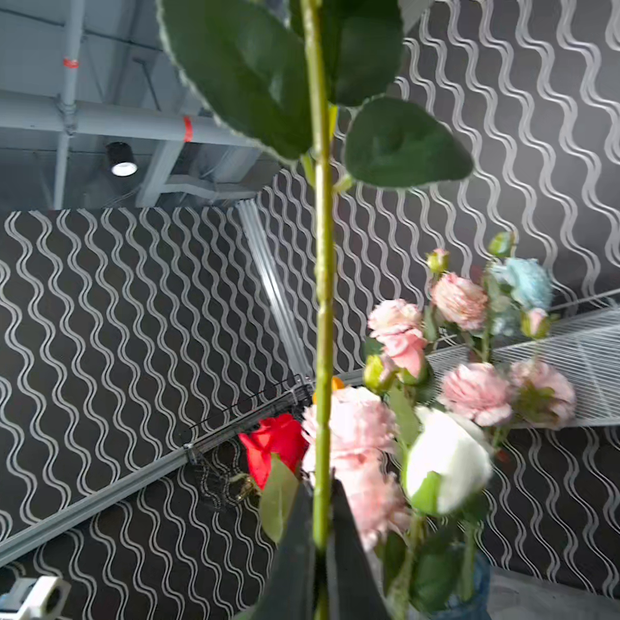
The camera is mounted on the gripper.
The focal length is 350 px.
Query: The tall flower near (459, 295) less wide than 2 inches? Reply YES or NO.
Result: NO
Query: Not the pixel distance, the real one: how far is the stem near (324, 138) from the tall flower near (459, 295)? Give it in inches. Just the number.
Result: 15.3
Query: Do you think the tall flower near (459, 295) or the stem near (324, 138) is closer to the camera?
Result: stem
